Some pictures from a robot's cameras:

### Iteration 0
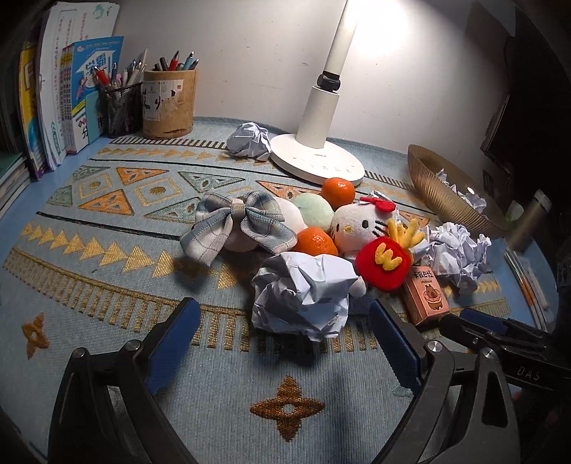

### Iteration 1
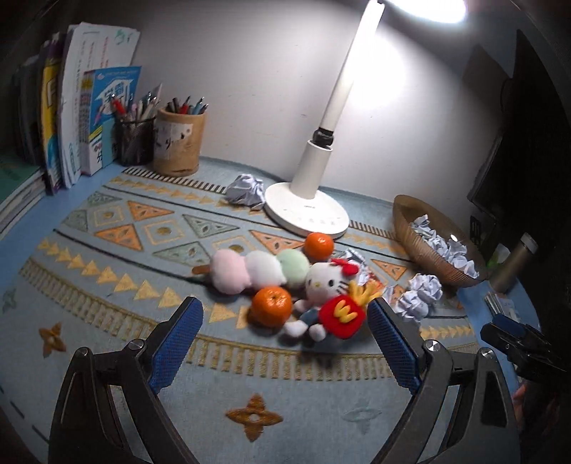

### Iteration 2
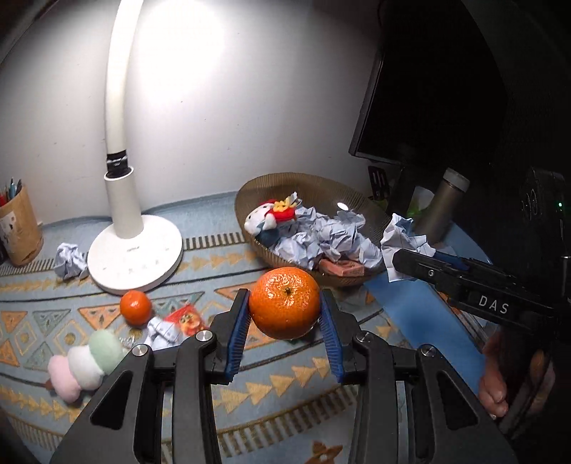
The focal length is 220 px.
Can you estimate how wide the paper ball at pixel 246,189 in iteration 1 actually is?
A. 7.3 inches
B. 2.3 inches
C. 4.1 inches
B.
